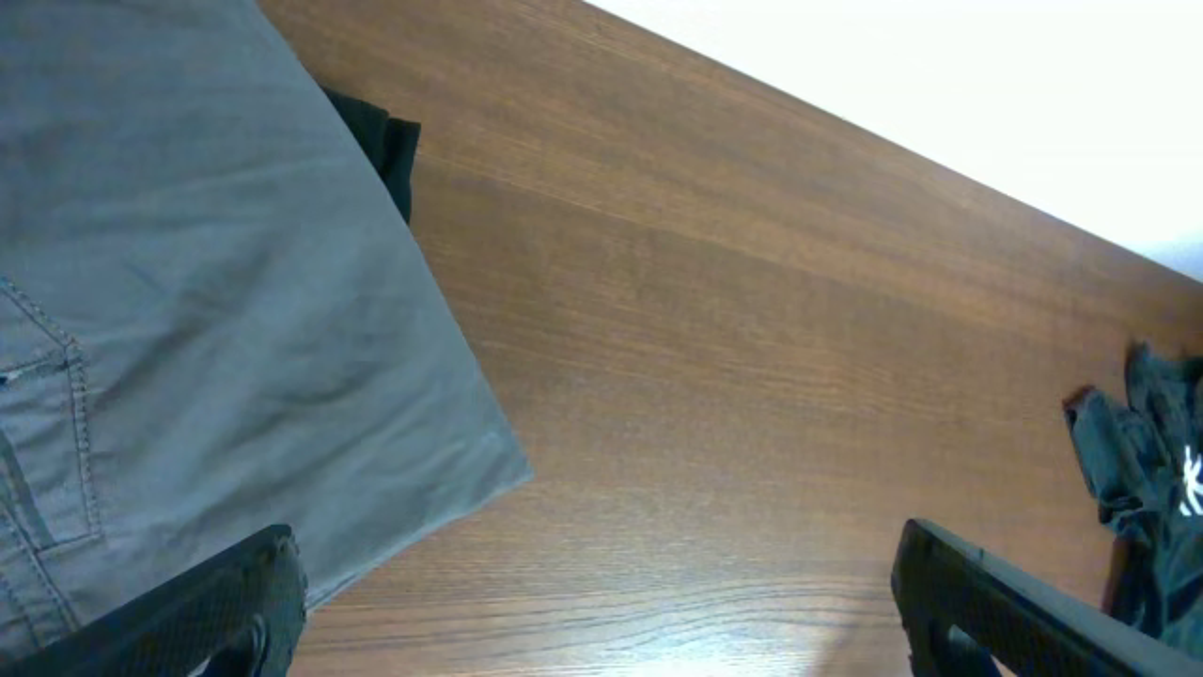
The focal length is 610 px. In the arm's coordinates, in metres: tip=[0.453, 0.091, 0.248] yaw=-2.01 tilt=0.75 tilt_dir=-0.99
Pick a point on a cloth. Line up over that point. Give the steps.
Cloth: at (245, 388)
Going straight down, the gripper lands at: (411, 483)
Error right in the picture ≈ -0.063 m
Error up in the picture ≈ 0.035 m
Picture right, in the arm's axes = (cos(yaw), sin(yaw)) = (cos(-2.01), sin(-2.01)) = (-0.425, -0.905)
Picture up, in the arm's axes = (-sin(yaw), cos(yaw)) = (0.905, -0.425)
Move = error right * picture right + error up * picture up = -0.063 * (-0.425, -0.905) + 0.035 * (0.905, -0.425) = (0.058, 0.042) m
Goal = tip + move = (0.453, 0.091) + (0.058, 0.042) = (0.511, 0.133) m
Distance to move = sqrt(0.058^2 + 0.042^2) = 0.072 m
Lined up to begin with (within 0.02 m)? 0.072 >= 0.02, so no
